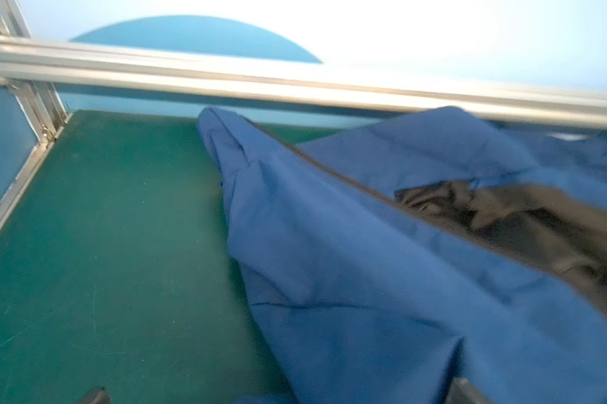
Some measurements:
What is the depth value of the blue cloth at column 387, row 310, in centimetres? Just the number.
19.9
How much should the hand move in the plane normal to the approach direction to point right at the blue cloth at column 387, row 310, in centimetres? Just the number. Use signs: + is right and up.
+6.9, -5.4
